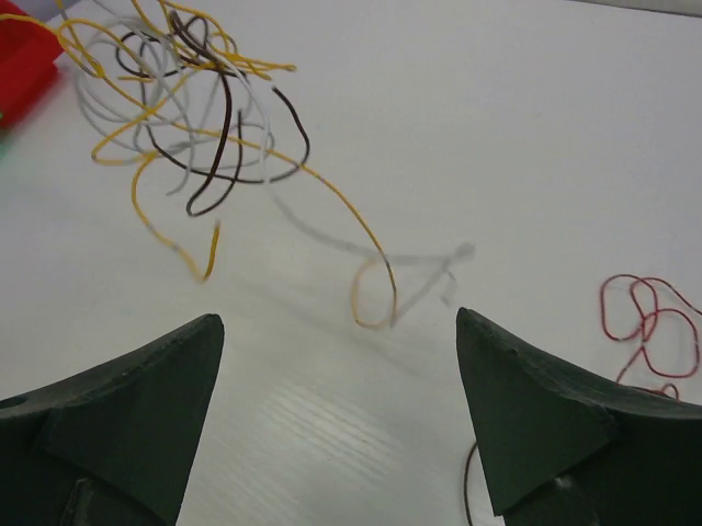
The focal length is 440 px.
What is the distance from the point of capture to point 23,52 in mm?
454

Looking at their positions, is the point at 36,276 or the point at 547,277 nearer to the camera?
the point at 547,277

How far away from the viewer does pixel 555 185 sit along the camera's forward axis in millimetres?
322

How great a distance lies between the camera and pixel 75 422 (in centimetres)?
7.1

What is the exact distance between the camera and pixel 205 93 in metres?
0.445

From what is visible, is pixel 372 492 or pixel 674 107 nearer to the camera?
pixel 372 492

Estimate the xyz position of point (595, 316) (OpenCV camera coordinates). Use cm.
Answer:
(14.7, 3.0, 26.2)

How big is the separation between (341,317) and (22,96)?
1.424 feet

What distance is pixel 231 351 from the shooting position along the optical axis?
27.8 centimetres

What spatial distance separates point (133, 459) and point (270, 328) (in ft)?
0.638

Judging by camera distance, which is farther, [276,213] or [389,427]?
[276,213]

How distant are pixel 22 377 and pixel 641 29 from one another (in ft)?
1.979

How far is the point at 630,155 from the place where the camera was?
331 mm

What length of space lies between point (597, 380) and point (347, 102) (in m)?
0.371

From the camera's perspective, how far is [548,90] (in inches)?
15.13

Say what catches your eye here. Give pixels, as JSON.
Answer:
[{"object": "red cable", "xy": [647, 330]}]

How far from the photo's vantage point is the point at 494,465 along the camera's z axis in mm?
112

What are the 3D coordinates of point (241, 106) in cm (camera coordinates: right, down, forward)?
(-10.9, -15.7, 42.4)
